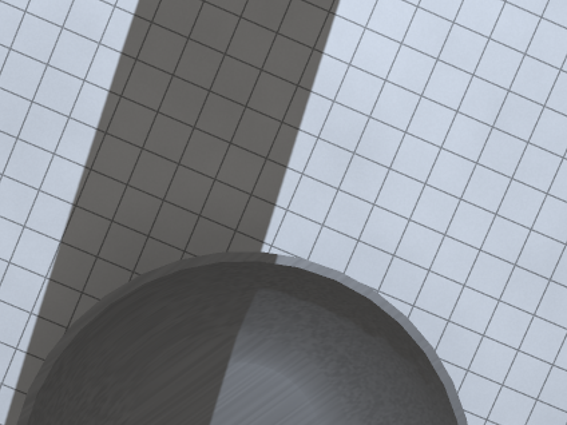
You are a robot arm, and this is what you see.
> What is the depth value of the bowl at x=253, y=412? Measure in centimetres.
27.4
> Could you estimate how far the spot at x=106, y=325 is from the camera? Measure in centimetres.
24.4
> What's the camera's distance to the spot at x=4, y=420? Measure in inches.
10.6
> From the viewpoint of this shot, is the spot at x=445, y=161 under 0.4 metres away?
Yes
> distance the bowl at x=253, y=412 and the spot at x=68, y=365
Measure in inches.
2.7
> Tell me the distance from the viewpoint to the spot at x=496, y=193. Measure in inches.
11.2
